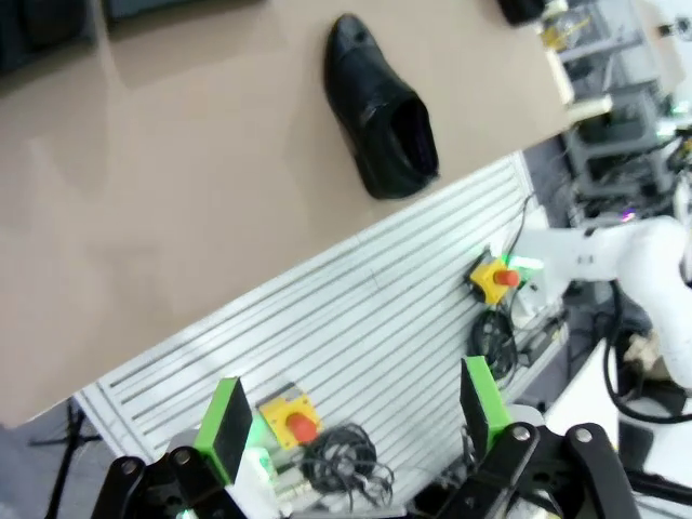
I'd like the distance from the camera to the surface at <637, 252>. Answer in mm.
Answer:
572 millimeters
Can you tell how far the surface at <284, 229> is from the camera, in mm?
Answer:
467 millimeters
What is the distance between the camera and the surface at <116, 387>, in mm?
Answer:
491 millimeters
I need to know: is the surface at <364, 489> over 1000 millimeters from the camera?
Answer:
No
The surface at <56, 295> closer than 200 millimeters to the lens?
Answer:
No
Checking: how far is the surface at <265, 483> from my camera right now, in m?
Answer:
0.500 meters
